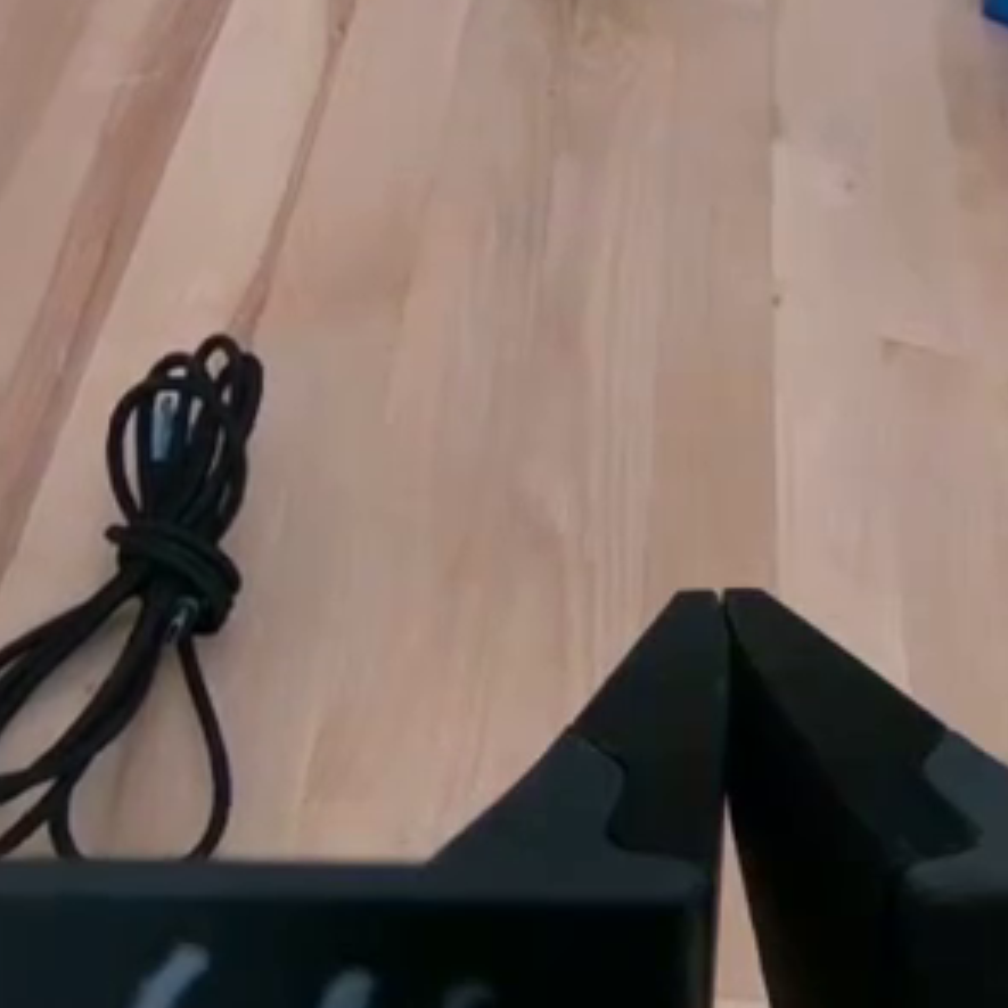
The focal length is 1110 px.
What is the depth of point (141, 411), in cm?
31.4
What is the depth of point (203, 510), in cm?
30.3
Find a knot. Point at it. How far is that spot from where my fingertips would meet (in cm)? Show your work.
Where the fingertips would meet: pixel (711, 633), depth ≈ 10.9 cm
Knot: pixel (165, 551), depth ≈ 29.3 cm
Forward = object depth − fingertip depth = 29.3 − 10.9 = 18.4 cm
Right of the fingertips ≈ -12.6 cm
Down from the fingertips ≈ 1.0 cm
Distance = √(forward² + right² + down²) = √(18.4² + (-12.6)² + 1.0²) = 22.3 cm
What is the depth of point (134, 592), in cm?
29.8
